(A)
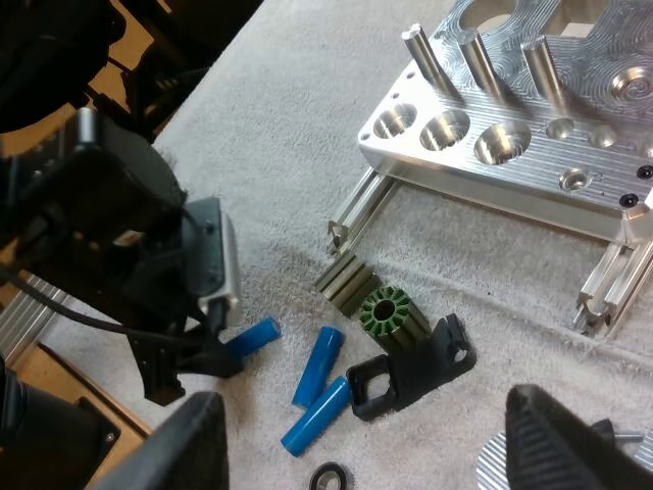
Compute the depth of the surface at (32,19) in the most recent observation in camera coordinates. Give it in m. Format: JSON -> {"answer_m": 1.862}
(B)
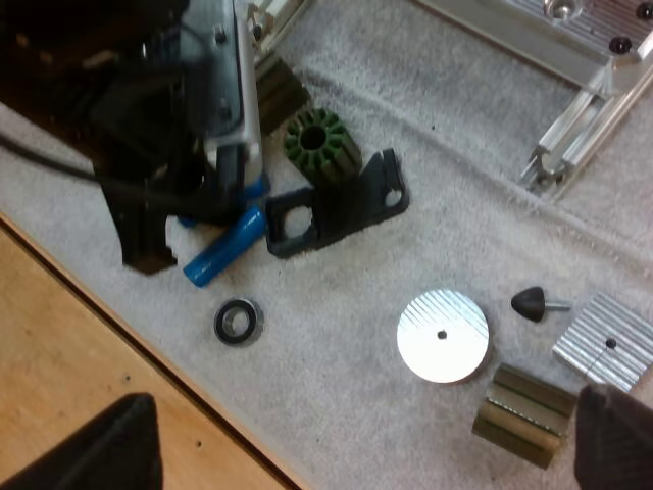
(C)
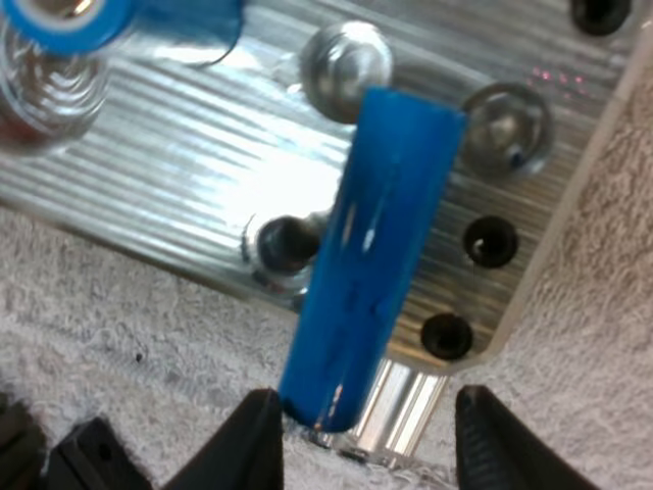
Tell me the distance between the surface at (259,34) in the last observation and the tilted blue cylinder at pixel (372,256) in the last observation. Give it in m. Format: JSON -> {"answer_m": 0.047}
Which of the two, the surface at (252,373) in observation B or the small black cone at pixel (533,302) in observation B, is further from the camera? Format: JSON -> {"answer": "surface at (252,373) in observation B"}
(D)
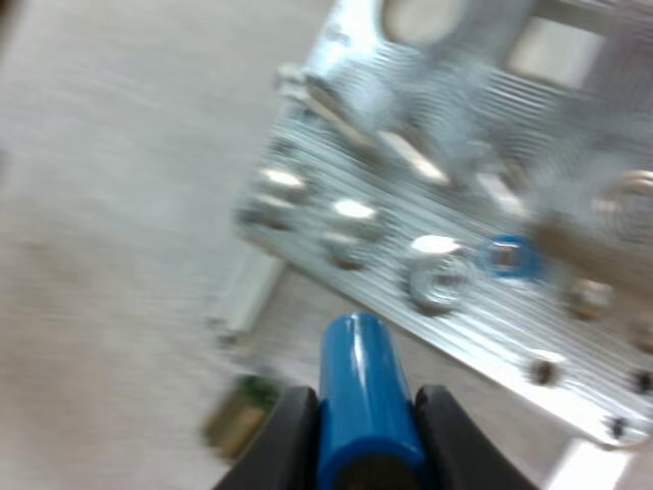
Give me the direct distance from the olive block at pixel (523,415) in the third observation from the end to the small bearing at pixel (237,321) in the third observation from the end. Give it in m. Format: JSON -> {"answer_m": 0.187}
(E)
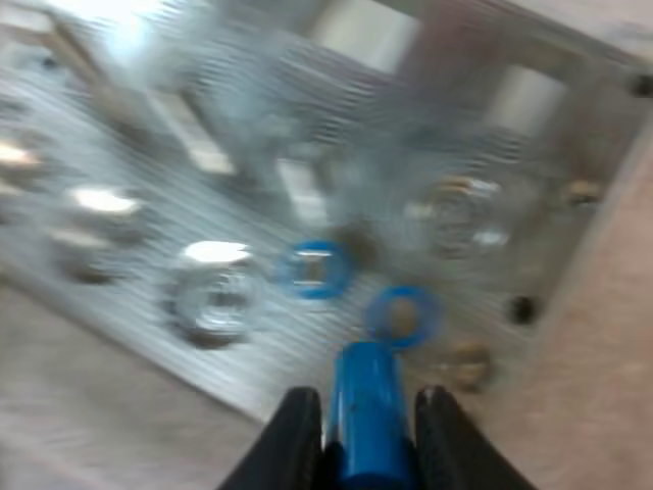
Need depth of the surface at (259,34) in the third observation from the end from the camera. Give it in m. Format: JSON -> {"answer_m": 0.116}
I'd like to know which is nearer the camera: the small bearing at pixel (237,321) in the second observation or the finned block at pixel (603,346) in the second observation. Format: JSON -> {"answer": "finned block"}
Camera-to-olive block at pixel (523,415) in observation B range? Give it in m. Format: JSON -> {"answer_m": 0.305}
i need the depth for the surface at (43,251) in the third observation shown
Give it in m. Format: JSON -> {"answer_m": 0.199}
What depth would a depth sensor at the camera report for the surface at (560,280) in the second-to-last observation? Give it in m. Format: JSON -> {"answer_m": 0.279}
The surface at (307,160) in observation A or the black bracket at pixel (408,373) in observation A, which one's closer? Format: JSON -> {"answer": "black bracket at pixel (408,373) in observation A"}
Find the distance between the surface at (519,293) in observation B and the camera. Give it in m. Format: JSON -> {"answer_m": 0.346}
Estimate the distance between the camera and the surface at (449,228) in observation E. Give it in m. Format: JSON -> {"answer_m": 0.232}
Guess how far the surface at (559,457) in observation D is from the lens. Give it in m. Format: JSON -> {"answer_m": 0.321}
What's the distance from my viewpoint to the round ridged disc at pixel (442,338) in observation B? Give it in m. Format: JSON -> {"answer_m": 0.333}
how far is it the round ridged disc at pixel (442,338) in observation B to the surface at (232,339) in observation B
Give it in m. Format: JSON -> {"answer_m": 0.137}
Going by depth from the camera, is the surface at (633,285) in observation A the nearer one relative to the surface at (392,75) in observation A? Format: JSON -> {"answer": true}
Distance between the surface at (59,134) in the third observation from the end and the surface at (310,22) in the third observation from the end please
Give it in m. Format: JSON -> {"answer_m": 0.057}
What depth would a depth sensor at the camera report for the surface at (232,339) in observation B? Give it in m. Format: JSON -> {"answer_m": 0.393}
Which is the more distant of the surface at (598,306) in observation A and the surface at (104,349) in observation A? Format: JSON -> {"answer": "surface at (104,349) in observation A"}
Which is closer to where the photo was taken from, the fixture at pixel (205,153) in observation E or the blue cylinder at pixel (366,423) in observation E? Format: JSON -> {"answer": "blue cylinder"}
